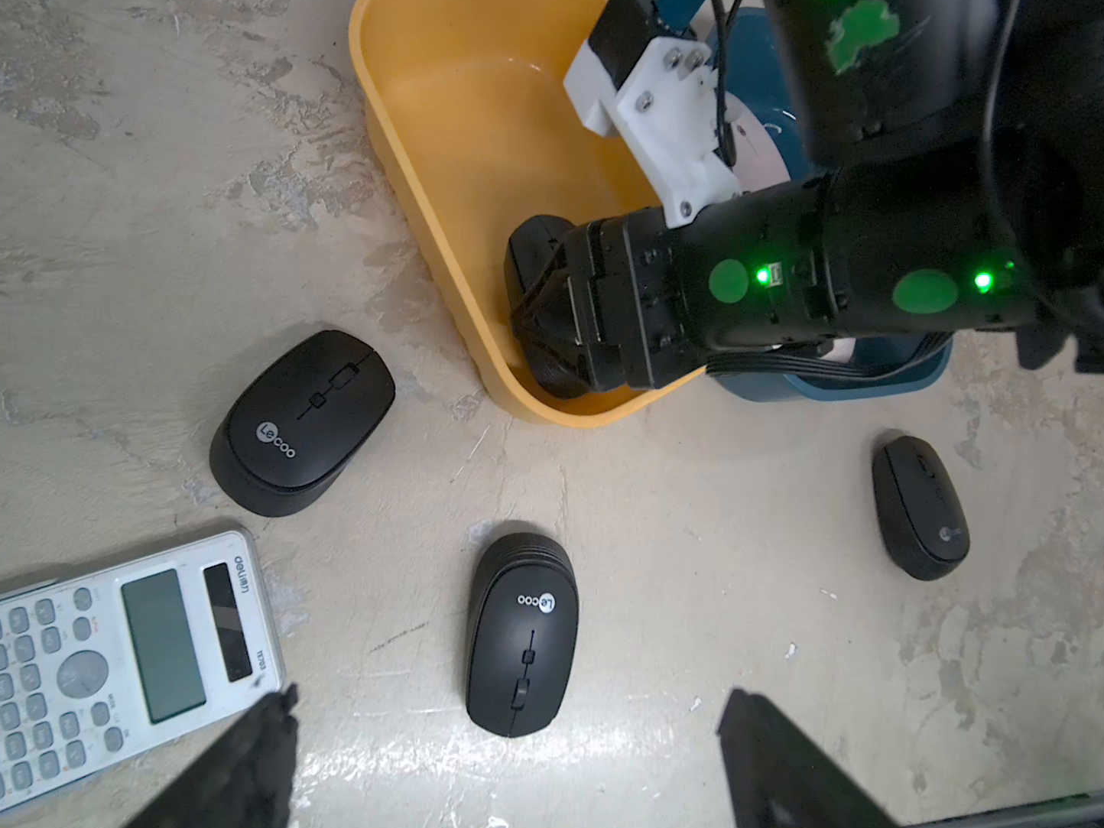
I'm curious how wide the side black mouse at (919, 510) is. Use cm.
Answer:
5.5
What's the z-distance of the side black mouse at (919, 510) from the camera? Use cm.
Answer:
36.2
